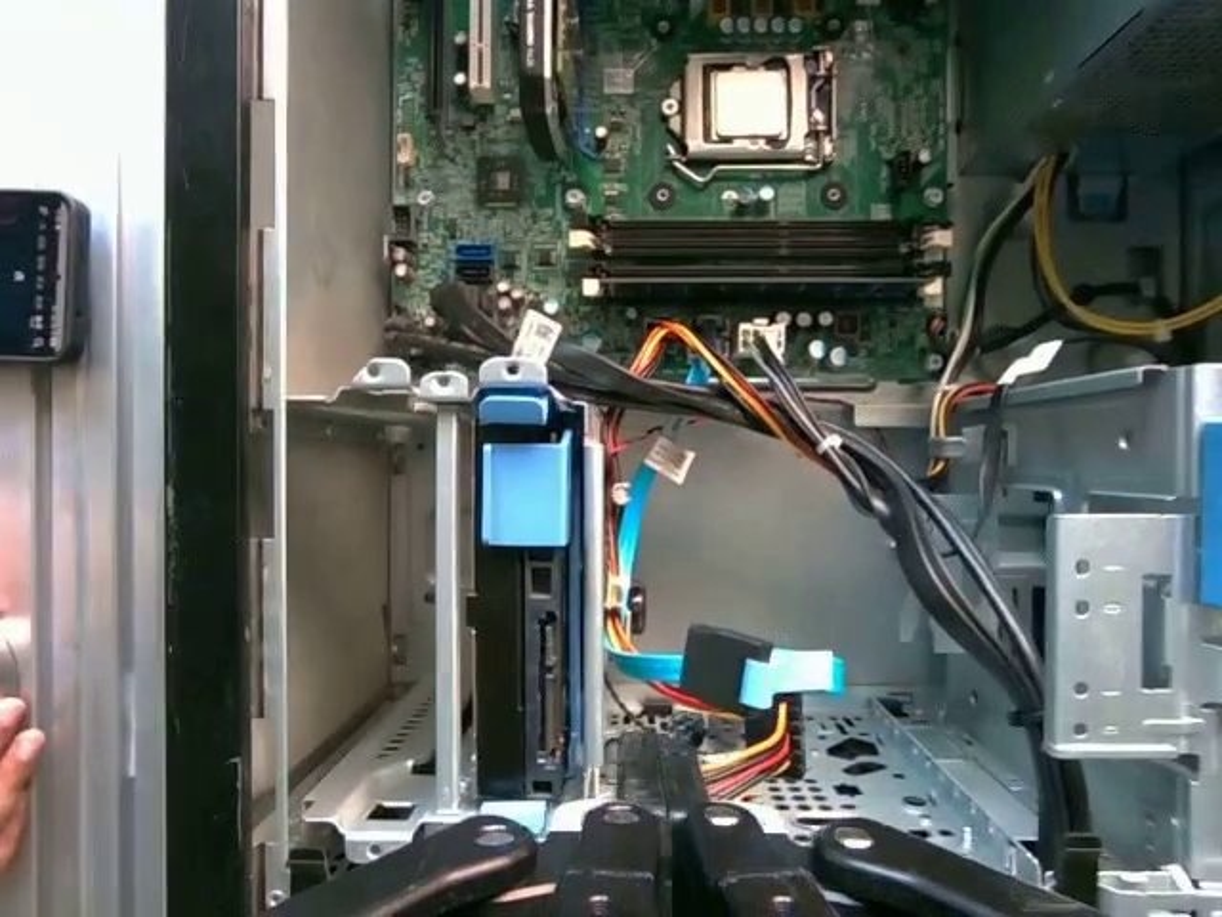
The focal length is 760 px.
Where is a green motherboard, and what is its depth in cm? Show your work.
Position in the image: (472, 182)
Opposite edges: (394, 191), (948, 191)
Size in pixels = 948 − 394 = 554 px
True size ≈ 24.3 cm
Depth = focal length × true size / size in pixels = 760 × 24.3 / 554 = 33.3 cm
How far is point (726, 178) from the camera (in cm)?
33.0
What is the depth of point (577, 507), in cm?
20.3
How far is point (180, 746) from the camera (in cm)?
17.9
